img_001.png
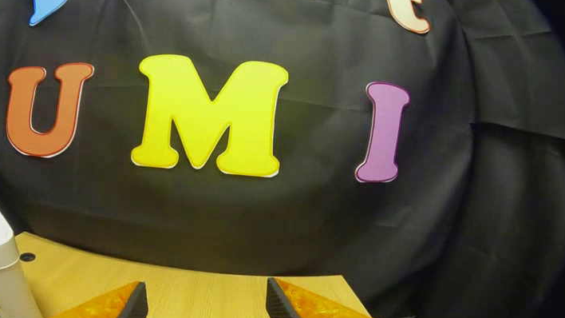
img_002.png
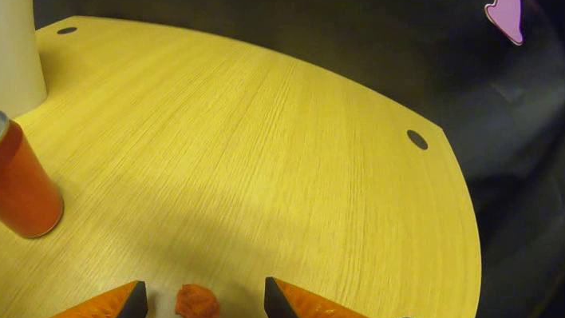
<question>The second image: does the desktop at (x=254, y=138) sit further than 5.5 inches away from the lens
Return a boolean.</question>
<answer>true</answer>
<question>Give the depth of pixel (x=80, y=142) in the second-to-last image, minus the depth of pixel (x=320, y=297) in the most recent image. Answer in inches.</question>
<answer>14.9</answer>
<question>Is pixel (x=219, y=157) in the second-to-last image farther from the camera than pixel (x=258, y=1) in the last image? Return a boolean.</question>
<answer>true</answer>
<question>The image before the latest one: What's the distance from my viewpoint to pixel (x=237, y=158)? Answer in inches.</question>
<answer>23.5</answer>
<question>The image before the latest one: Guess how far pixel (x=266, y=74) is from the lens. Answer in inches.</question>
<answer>23.5</answer>
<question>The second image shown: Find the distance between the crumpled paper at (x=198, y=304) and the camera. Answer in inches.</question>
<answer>5.7</answer>
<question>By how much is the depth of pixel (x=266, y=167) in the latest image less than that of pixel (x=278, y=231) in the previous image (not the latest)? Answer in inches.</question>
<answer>14.8</answer>
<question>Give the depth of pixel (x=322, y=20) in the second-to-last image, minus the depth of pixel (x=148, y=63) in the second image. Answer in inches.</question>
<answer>11.4</answer>
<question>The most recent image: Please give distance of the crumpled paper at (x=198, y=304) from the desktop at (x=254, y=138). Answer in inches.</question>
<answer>8.4</answer>
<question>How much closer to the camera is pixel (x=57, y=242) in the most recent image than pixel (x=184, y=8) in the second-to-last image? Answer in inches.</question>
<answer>16.2</answer>
